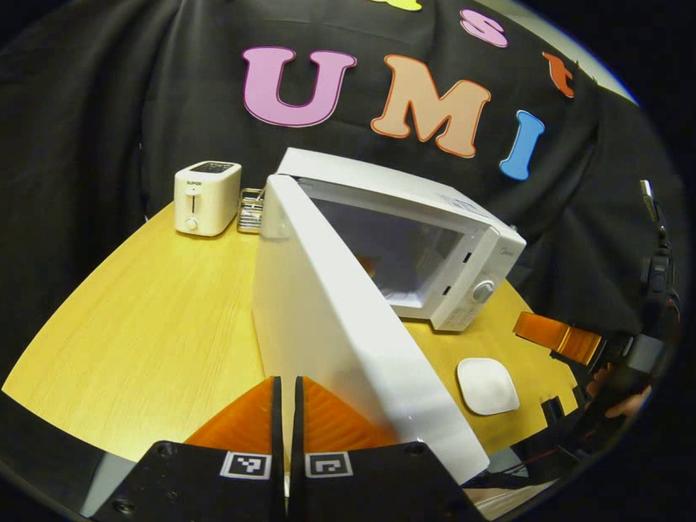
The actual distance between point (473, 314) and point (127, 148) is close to 39.3in.
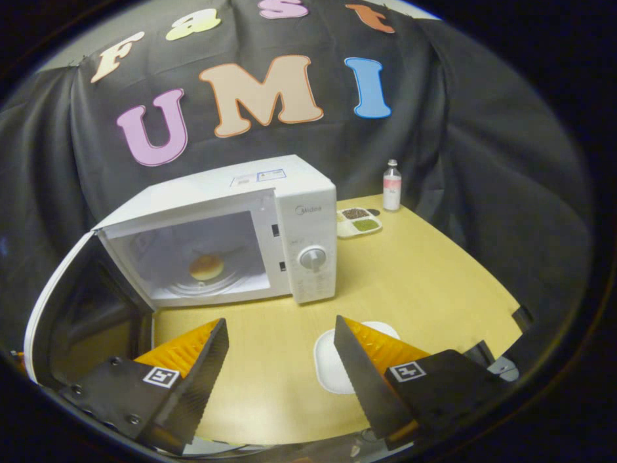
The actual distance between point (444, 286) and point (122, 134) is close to 44.4in.
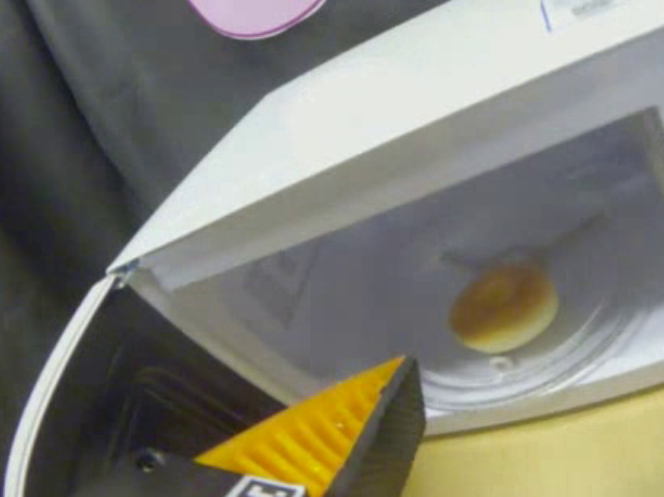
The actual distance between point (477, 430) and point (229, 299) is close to 8.3in.
